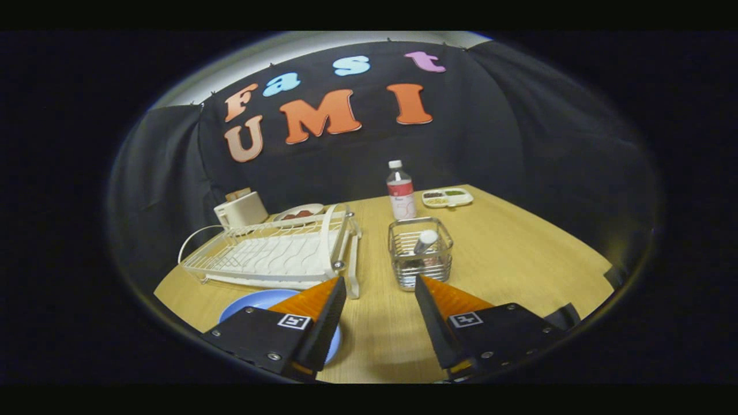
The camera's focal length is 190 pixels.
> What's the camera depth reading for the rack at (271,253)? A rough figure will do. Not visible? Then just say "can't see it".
Around 0.41 m
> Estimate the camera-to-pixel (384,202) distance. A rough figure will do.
Around 0.64 m
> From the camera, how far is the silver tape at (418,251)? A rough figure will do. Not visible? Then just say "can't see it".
can't see it
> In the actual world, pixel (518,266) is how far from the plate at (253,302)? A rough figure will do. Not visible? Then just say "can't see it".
Around 0.44 m
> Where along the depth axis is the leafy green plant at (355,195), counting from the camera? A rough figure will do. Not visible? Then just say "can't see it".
can't see it
